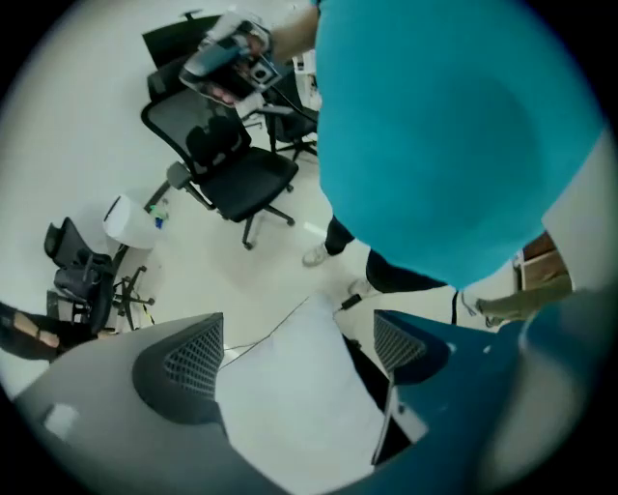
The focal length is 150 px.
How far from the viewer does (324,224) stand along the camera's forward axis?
1.21 m
